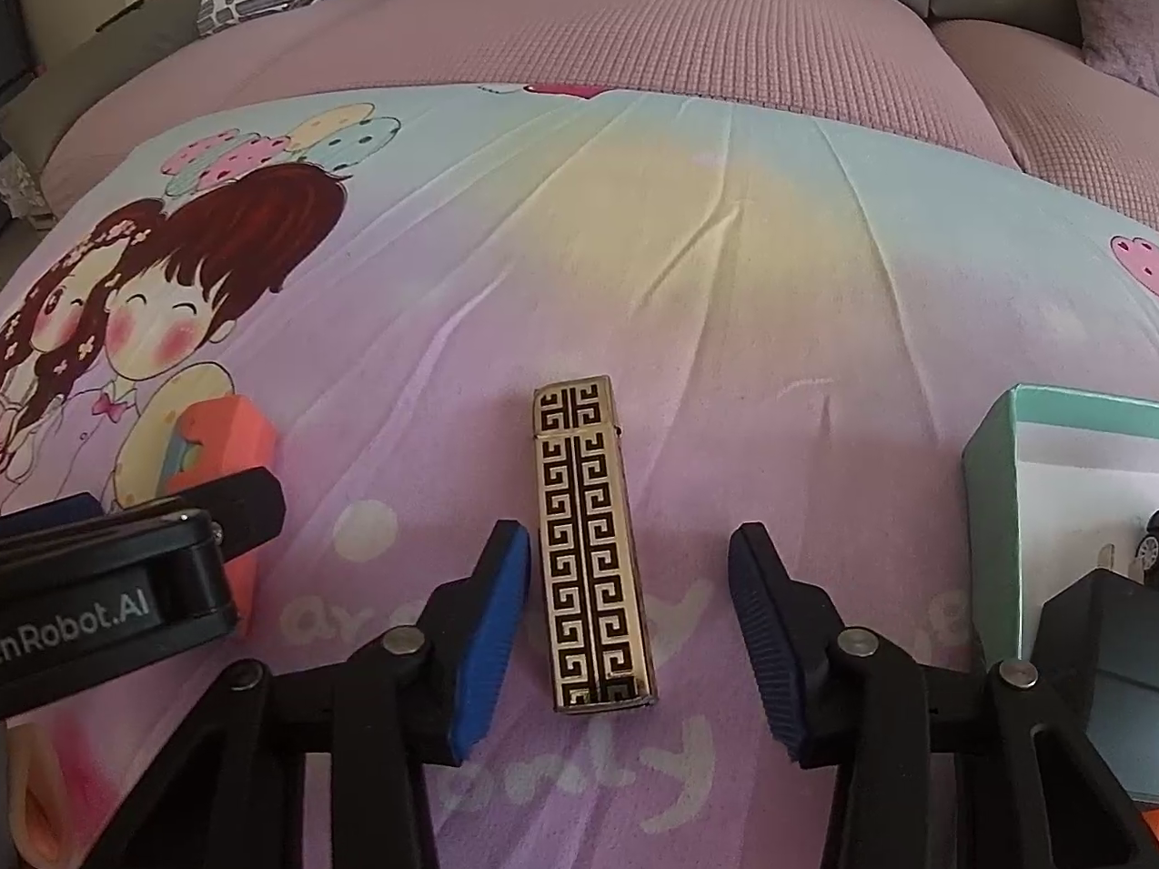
<question>Is the gold lighter at x=591, y=548's width bigger than 3.2 cm? Write 1 for yes and 0 for no.</question>
<answer>0</answer>
<question>Work out how far the teal-rimmed white box at x=992, y=475 is from the camera's viewpoint. Round it. Tell me briefly.</question>
<answer>Around 11 cm.</answer>
<question>How far off is the teal-rimmed white box at x=992, y=475 from the gold lighter at x=591, y=548? Round it. Answer in a sentence.</question>
<answer>It comes to 9 cm.</answer>
